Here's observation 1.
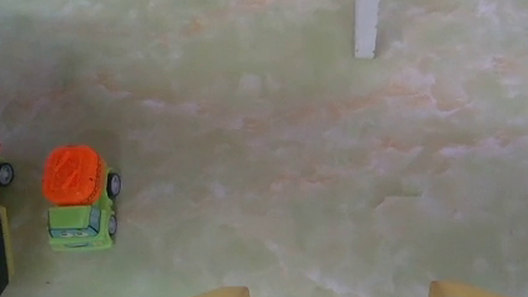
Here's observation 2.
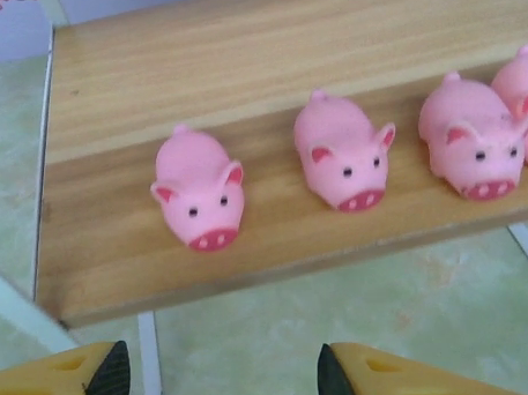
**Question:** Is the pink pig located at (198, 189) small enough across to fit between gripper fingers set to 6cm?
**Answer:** yes

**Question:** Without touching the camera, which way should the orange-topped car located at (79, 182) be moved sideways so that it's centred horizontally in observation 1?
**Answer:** right

